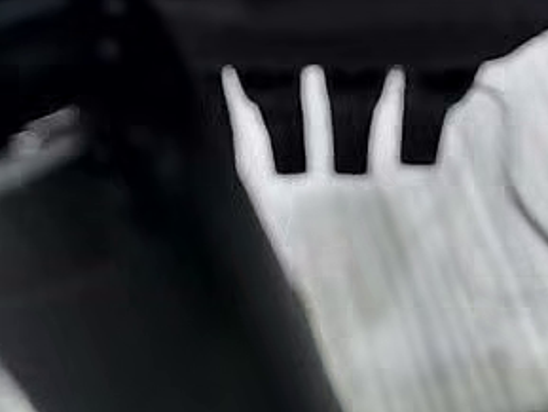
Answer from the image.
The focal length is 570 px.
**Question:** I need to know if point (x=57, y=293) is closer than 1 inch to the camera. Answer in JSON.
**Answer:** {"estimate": false}

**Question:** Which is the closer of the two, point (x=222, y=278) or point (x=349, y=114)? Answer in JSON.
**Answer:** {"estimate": "point (x=222, y=278)"}

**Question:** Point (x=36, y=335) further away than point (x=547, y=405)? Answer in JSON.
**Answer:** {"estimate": false}

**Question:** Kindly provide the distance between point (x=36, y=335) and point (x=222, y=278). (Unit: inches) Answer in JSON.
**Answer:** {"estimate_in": 0.9}

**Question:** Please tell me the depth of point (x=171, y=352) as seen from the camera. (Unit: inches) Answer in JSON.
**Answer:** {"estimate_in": 3.0}

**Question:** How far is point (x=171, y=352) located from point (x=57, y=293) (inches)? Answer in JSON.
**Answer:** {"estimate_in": 0.6}

